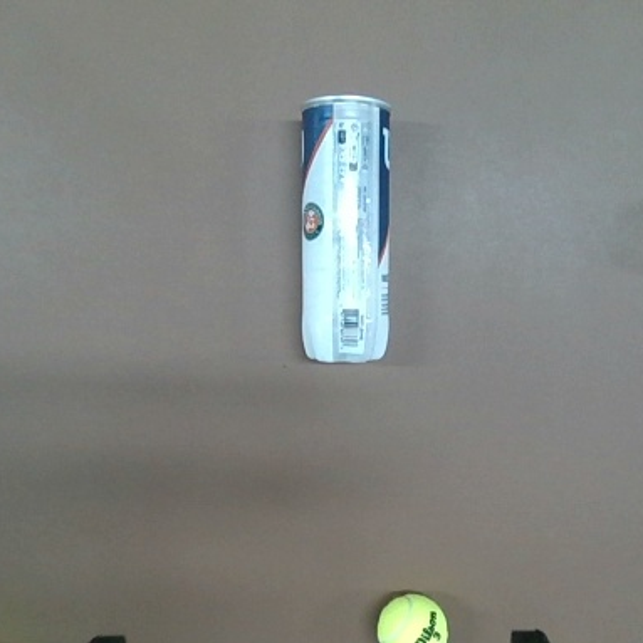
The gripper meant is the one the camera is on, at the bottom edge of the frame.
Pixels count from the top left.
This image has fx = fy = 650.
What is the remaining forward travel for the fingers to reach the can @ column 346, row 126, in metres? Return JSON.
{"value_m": 0.372}
